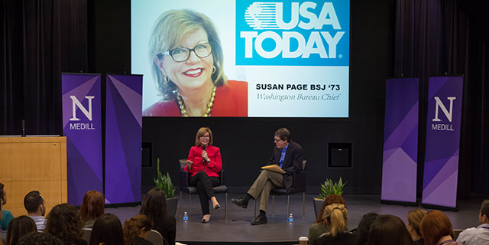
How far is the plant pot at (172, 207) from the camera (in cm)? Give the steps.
Edges: (173, 197), (173, 216)
Real span: about 21.1 cm
Apparent span = 216 - 197 = 19 px
Focal length: about 520 px
Depth = focal length * real span / apparent span = 520 * 21.1 / 19 = 577.5 cm
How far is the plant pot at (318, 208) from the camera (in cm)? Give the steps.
Edges: (320, 198), (316, 219)
Real span: about 24.0 cm
Apparent span = sqrt((320 - 316)^2 + (219 - 198)^2) = 21 px
Depth = focal length * real span / apparent span = 520 * 24.0 / 21 = 594.3 cm
